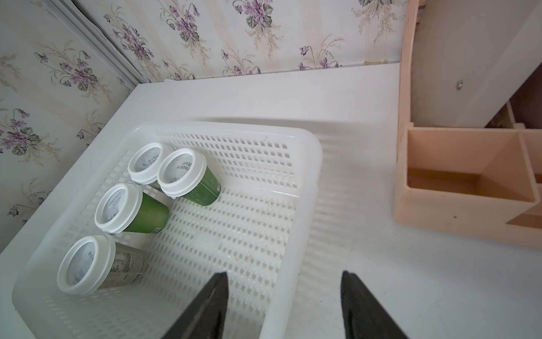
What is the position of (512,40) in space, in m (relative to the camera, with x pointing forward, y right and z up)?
(0.132, 0.164, 0.081)

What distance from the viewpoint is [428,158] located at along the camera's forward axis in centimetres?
22.2

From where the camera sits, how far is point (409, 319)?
0.202m

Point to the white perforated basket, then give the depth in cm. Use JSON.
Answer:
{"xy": [315, 173], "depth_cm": 20.0}

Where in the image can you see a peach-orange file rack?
(463, 187)

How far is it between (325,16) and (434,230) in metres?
0.400

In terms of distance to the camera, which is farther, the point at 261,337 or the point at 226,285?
the point at 261,337

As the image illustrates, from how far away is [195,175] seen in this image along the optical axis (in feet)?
0.977

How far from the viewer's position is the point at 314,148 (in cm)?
21.6

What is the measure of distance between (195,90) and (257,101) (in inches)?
8.63

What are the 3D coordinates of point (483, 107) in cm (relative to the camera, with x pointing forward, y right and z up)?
(16.8, 18.2, 5.0)

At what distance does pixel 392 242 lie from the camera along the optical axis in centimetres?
23.5

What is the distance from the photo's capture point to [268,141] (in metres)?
0.266

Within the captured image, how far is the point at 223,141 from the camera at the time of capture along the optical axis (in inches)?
12.00

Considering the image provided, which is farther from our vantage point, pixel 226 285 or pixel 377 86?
pixel 377 86

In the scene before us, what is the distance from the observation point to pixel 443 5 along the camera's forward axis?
0.241 meters

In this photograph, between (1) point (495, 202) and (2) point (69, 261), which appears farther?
(2) point (69, 261)

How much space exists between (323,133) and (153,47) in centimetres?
59.7

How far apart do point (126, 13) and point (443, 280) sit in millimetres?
844
